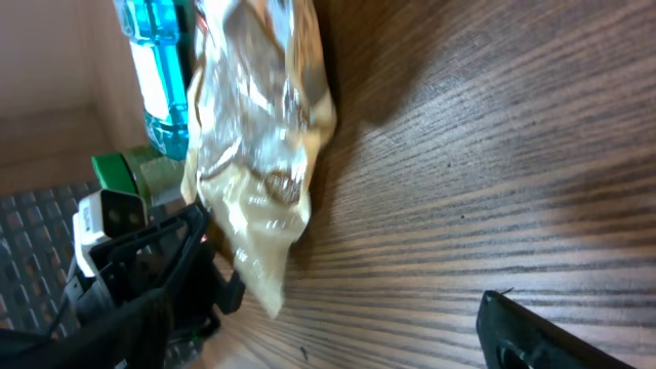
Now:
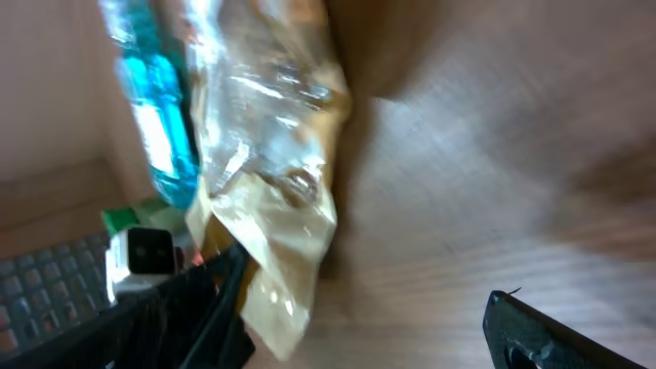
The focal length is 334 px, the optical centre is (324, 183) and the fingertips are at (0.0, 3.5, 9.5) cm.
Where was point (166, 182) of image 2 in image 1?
[160, 130]
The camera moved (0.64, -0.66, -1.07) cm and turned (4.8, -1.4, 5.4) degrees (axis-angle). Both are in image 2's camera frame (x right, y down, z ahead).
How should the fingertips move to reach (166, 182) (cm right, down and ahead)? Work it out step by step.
In image 1: (160, 130)
Lens distortion: small
Corrected for the turn = (160, 130) rotated by (-4.8, 1.4, -5.4) degrees = (168, 174)
Disparity in y = 174 − 182 = -8 px, too small to triangulate
Depth ≈ 29.3 cm
Right of the camera ≈ -14.0 cm
Down from the camera ≈ 0.0 cm
Offset = (right, down, depth) − fingertips = (-14.0, 0.0, 29.3) − (0.0, 3.5, 9.5) = (-14.0, -3.5, 19.8) cm
Would closing now pinch that exact spot? no
